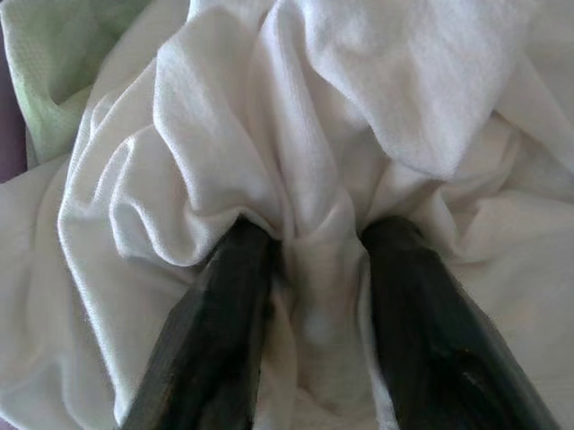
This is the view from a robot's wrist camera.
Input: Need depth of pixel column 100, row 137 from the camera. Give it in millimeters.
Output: around 84 mm
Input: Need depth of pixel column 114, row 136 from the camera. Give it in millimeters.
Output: around 84 mm
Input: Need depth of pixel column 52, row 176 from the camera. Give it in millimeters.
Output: around 103 mm
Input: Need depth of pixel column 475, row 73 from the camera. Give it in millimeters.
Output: around 64 mm
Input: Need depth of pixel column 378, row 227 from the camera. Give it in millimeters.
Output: around 85 mm
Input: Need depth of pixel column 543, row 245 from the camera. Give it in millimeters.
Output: around 92 mm
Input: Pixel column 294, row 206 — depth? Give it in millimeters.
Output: around 80 mm
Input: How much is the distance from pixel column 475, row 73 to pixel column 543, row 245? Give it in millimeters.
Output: around 54 mm
